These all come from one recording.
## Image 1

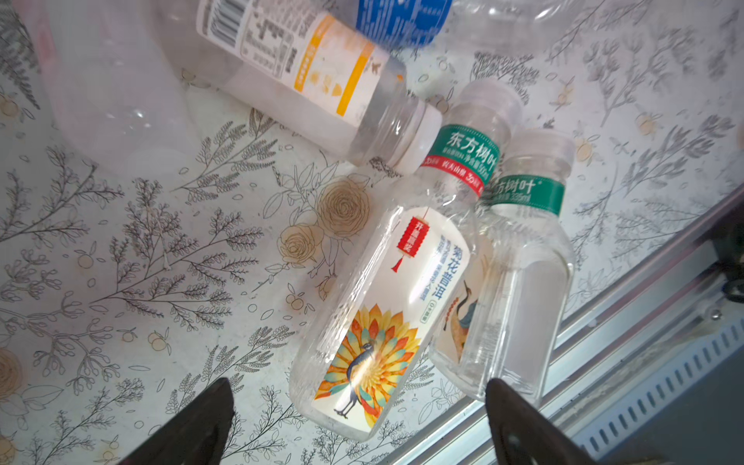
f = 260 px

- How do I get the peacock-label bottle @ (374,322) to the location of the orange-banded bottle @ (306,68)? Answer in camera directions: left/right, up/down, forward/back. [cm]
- left 3.3cm, up 11.5cm, back 1.2cm
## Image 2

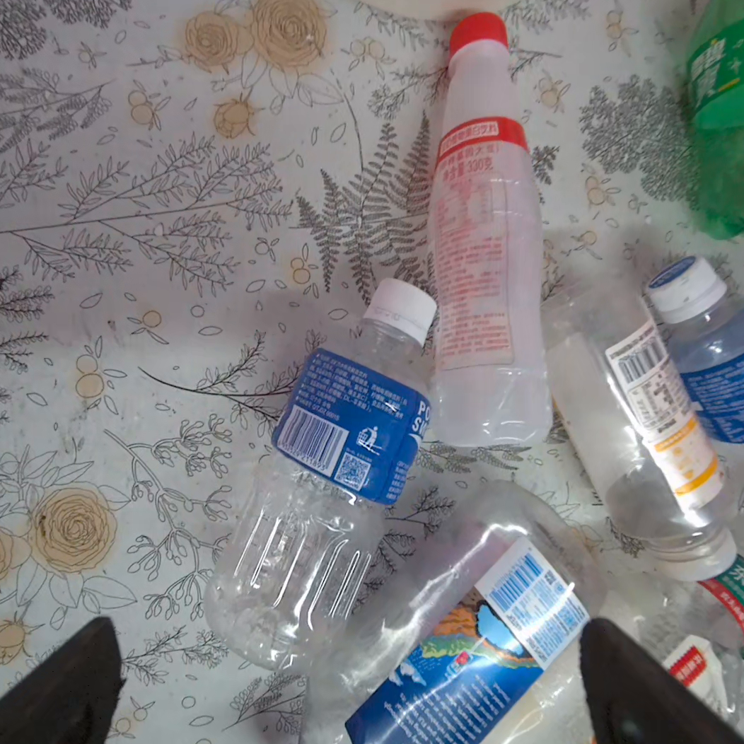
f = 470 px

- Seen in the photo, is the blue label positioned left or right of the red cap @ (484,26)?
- left
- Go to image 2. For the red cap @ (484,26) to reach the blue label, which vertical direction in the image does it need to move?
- down
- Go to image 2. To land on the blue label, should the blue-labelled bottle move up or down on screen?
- up
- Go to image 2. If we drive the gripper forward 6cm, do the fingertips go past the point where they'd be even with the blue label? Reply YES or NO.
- NO
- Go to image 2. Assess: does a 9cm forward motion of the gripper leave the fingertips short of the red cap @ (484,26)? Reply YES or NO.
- YES
